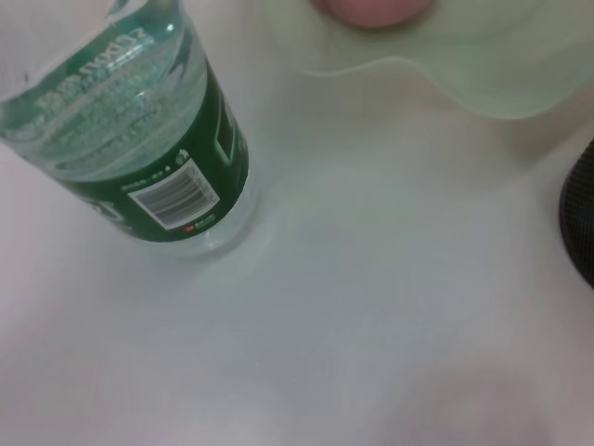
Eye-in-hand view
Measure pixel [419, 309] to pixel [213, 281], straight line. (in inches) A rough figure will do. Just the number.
3
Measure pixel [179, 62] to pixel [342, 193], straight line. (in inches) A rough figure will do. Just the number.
4
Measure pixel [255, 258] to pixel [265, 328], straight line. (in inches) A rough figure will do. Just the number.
1
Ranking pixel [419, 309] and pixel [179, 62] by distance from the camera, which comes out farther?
pixel [419, 309]
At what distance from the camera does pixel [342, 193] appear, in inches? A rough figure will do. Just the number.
9
